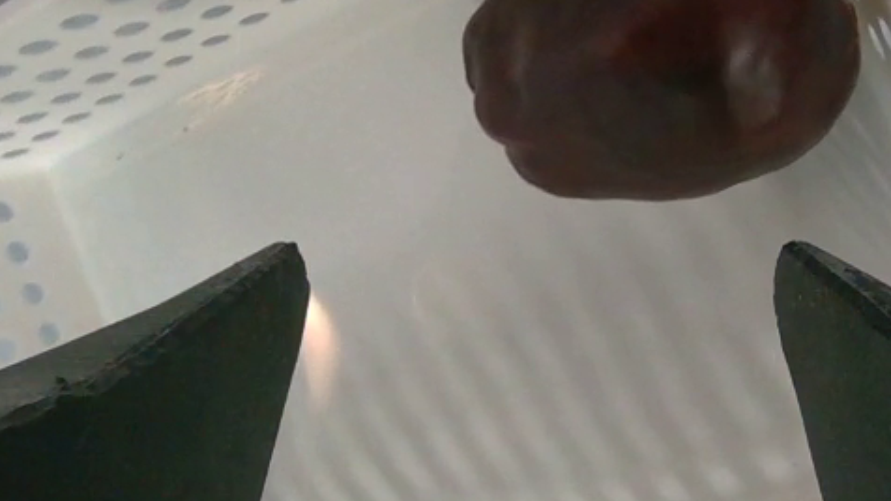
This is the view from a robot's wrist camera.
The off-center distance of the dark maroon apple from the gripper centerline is two centimetres to the right.
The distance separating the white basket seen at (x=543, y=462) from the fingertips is eleven centimetres.
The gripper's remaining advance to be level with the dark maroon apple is three centimetres.
